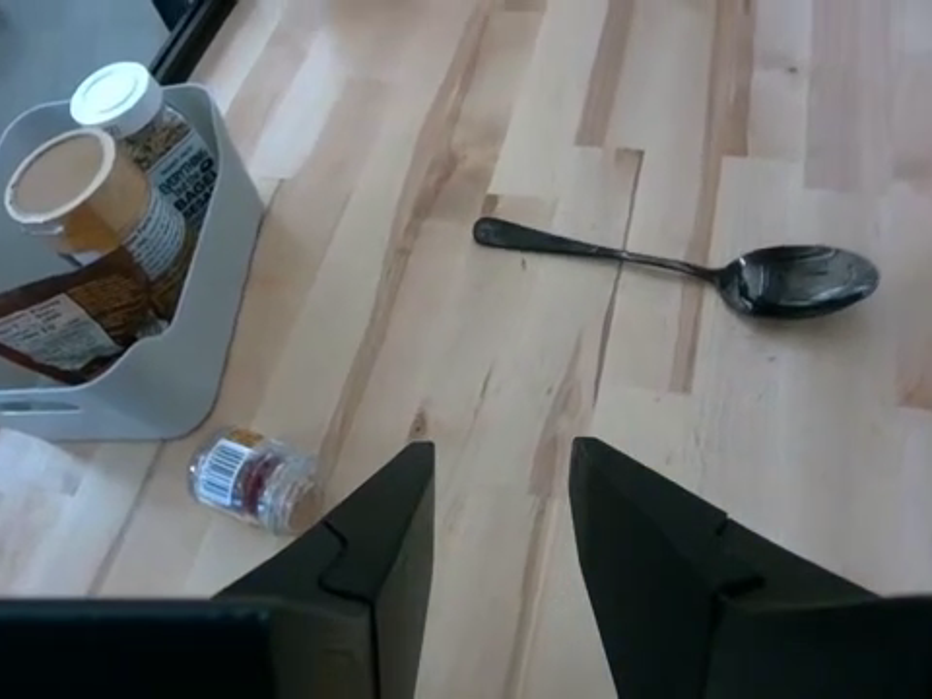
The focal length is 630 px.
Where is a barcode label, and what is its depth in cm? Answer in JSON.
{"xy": [230, 455], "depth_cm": 29.0}
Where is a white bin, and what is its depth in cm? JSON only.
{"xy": [146, 400], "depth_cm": 30.6}
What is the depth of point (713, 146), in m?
0.37
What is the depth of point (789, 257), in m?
0.30
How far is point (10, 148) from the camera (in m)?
0.37
